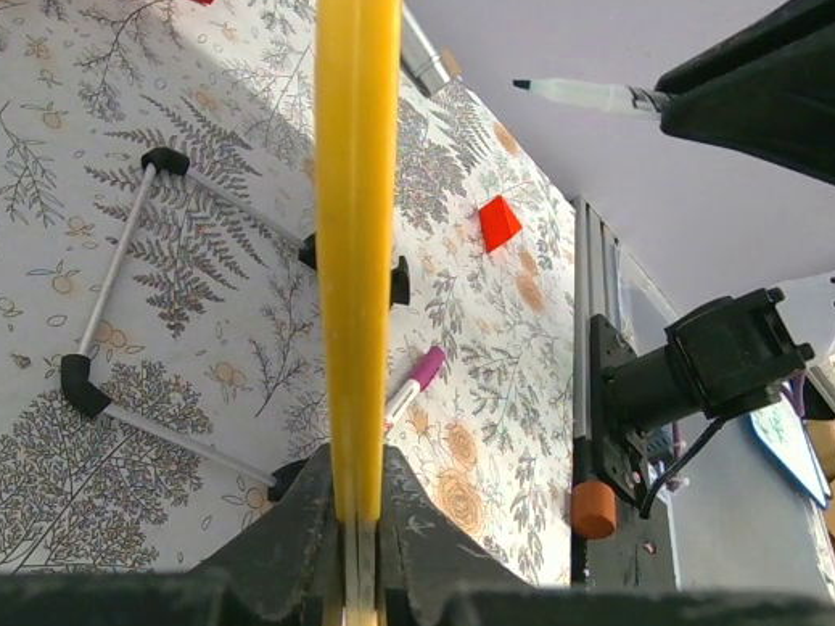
How close are the fingertips to the marker at [618, 100], distance-wise?
The marker at [618, 100] sits 18.3 cm from the gripper's fingertips.
